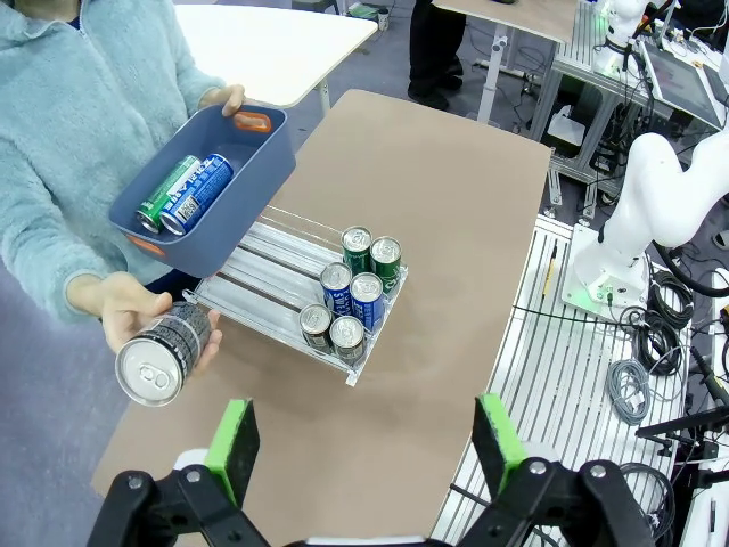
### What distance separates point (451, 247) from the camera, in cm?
approx. 83.4cm

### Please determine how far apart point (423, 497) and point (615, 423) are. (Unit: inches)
approx. 19.6in

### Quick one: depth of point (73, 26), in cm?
approx. 40.9cm

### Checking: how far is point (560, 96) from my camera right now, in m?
approx. 2.019m

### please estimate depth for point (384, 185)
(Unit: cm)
approx. 91.7cm

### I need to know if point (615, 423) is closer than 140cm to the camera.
yes

